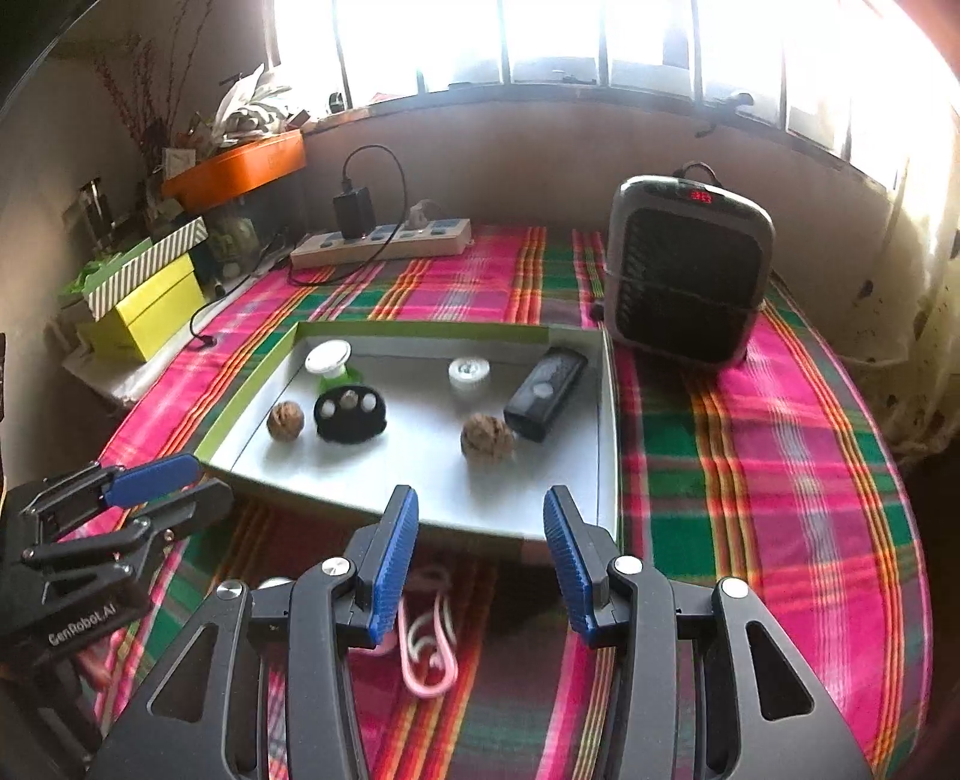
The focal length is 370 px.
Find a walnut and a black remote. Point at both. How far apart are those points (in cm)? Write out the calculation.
Walnut: pixel (485, 437), depth ≈ 18.9 cm
Black remote: pixel (538, 402), depth ≈ 20.7 cm
Difference across the image ≈ 3.5 cm
Depth difference = 20.7 - 18.9 = 1.8 cm
Straight-line distance = √(difference across the image² + depth difference²) = √(3.5² + 1.8²) = 3.9 cm
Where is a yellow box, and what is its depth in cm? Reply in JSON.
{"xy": [168, 307], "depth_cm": 37.4}
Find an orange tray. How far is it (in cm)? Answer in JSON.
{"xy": [238, 171], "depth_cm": 38.2}
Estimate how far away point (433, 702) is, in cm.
11.9
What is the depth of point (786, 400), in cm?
21.7
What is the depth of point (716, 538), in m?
0.157
